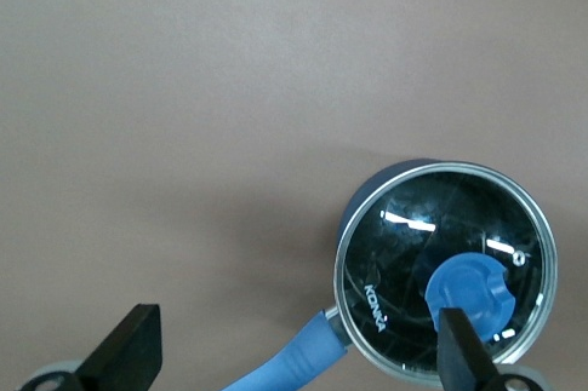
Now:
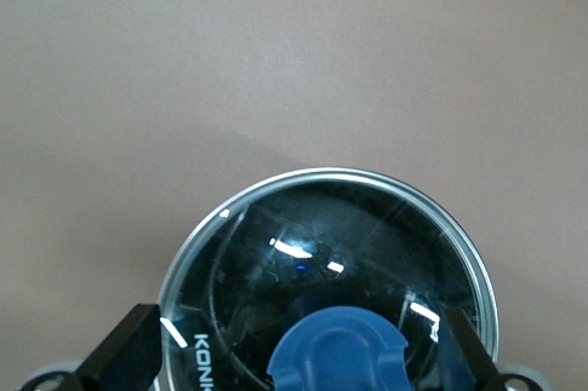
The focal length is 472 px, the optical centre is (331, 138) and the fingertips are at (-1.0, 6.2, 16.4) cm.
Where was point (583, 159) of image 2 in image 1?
out of view
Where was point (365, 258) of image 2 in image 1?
[464, 220]
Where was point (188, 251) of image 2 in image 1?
[346, 237]
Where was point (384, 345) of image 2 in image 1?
[491, 272]
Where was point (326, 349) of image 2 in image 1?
[455, 280]
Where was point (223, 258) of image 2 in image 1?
[372, 236]
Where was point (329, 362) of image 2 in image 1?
[458, 287]
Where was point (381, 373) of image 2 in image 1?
[490, 288]
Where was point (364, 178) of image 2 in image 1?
[453, 167]
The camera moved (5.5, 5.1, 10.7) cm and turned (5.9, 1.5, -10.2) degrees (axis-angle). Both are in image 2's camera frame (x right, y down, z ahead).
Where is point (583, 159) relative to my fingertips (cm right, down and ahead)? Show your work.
Match in image 1: out of view, so can't triangulate
Depth ≈ 33.8 cm
Right of the camera ≈ 18.3 cm
Down from the camera ≈ 1.5 cm
Offset = (right, down, depth) - fingertips = (18.3, 1.5, 33.8) - (-1.0, 6.2, 16.4) = (19.3, -4.7, 17.4) cm
Between the fingers? no
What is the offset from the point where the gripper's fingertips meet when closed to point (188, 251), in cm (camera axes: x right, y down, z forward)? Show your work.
Match in image 1: (346, 237)
Lens distortion: small
With the camera's turn undone = (346, 237) rotated by (-5.9, -1.5, 10.2) degrees = (311, 289)
Shift in x = 311 - 188 = 123 px
Pixels from centre = 311 - 331 = -20 px
Depth = (focal length · move right - pixels from centre · move ahead) / shift = (472 · 5.5 - (-20) · 10.7) / 123 = (2596 - (-214)) / 123 = 2810 / 123 = 22.8 cm
Right of the camera = (x - centre x) · depth / focal length = (188 - 331) · 22.8 / 472 = -6.9 cm
Down from the camera = (y - centre y) · depth / focal length = (251 - 138) · 22.8 / 472 = 5.5 cm
Offset = (right, down, depth) - fingertips = (-6.9, 5.5, 22.8) - (-1.0, 6.2, 16.4) = (-5.9, -0.7, 6.4) cm
Between the fingers? no
